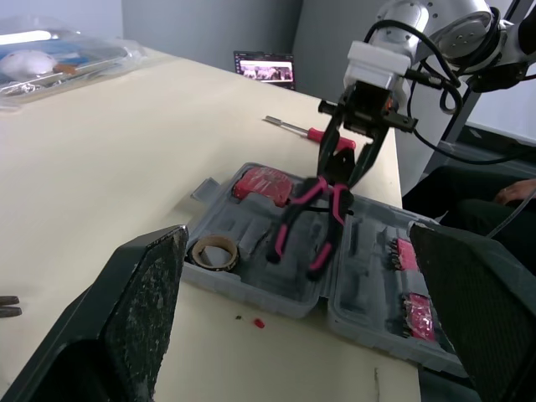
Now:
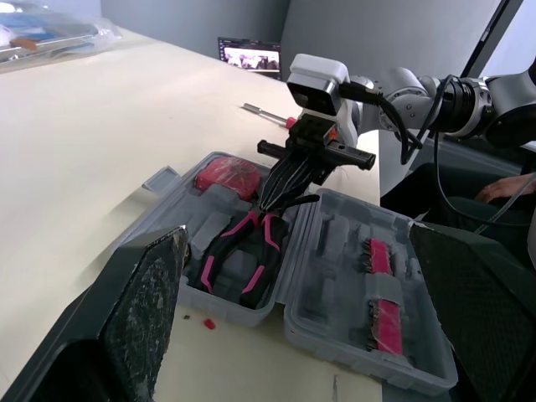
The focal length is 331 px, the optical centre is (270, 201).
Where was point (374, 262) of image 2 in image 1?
[403, 260]
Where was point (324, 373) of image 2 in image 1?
[365, 358]
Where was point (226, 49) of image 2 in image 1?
[242, 62]
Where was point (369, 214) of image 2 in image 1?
[394, 217]
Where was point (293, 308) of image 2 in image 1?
[336, 301]
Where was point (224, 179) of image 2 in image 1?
[260, 188]
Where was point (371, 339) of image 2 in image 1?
[406, 328]
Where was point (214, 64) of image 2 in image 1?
[233, 77]
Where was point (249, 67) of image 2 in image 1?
[264, 78]
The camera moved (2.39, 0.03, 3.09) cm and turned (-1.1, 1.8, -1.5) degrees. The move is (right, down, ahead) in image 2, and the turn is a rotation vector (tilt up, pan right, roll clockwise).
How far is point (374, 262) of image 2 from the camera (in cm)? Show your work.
Match in image 1: (403, 260)
Lens distortion: small
Without the rotation = (403, 260) rotated by (1.1, -1.8, 1.5) degrees = (389, 256)
Disparity in x = 389 - 374 = 15 px
Pixels from centre = 389 - 270 = 119 px
Depth = (focal length × move right - pixels from centre × move ahead) / disparity = (331 × 2.39 - 119 × 3.09) / 15 = (791.09 - 367.71) / 15 = 423.38 / 15 = 28.2 cm
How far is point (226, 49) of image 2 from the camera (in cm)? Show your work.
Match in image 1: (242, 62)
Lens distortion: small
Without the rotation = (242, 62) rotated by (1.1, -1.8, 1.5) degrees = (235, 53)
Disparity in x = 235 - 226 = 9 px, too small to triangulate
Estimated depth ≈ 93.7 cm
